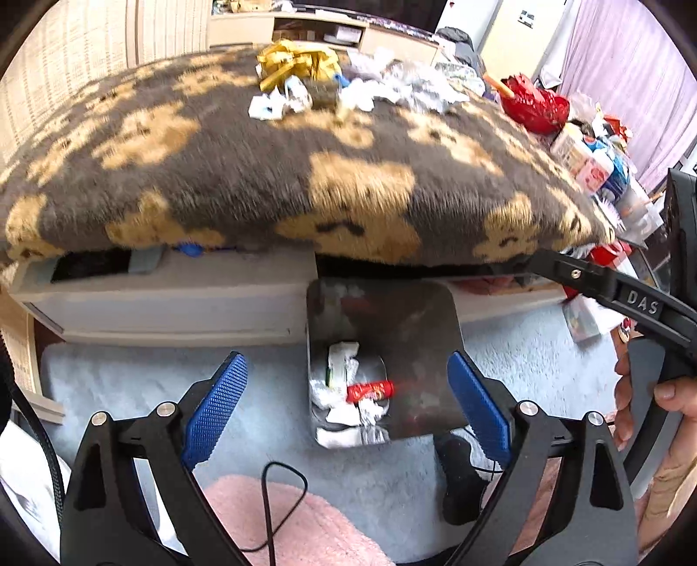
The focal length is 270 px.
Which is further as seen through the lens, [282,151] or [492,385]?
[282,151]

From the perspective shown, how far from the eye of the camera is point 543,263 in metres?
0.143

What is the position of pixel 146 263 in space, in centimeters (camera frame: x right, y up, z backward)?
(-25.1, 2.1, -26.1)

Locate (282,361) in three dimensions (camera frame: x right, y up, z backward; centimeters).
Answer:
(-12.8, -15.3, -48.1)

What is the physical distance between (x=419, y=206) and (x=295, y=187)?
9.6cm

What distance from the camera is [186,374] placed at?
41.6 cm

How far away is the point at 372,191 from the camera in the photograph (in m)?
0.184

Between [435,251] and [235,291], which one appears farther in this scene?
[235,291]

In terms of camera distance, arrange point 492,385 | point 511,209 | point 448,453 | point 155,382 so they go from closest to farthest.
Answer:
point 492,385
point 511,209
point 155,382
point 448,453

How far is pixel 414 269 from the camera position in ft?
1.222

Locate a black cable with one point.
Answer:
[279,501]

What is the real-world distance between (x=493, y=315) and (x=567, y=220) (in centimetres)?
43.4

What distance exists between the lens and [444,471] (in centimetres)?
41.9

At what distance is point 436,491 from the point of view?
394 millimetres

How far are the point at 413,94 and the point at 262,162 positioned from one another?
11.10 inches

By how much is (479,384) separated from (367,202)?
14.4 cm

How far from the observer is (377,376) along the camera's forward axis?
47.6cm

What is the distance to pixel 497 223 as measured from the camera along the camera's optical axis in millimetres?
234
